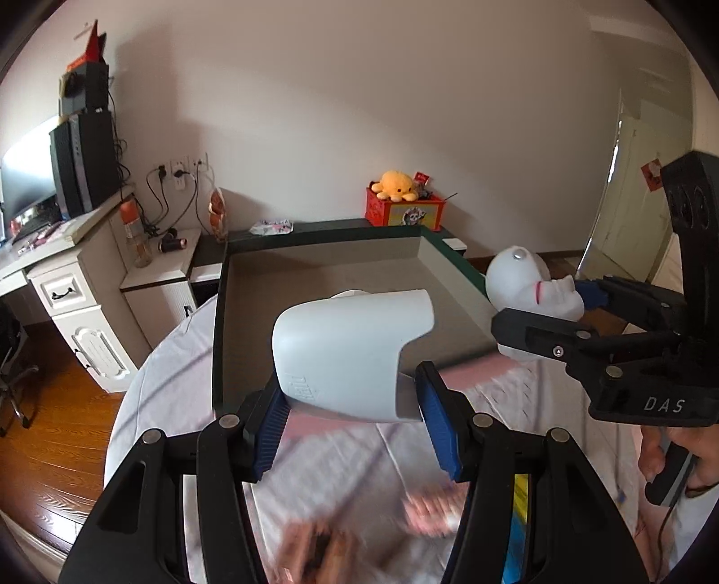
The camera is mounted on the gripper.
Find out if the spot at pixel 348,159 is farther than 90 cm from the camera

Yes.

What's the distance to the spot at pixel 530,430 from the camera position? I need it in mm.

Somewhere near 194 mm.

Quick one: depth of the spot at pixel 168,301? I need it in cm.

Roughly 85.8 cm from the viewpoint.

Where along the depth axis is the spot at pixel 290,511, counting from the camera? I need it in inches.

5.6 in, roughly.

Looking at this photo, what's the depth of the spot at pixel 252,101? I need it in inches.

Roughly 34.2 in.

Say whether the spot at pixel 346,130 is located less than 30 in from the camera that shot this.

No.

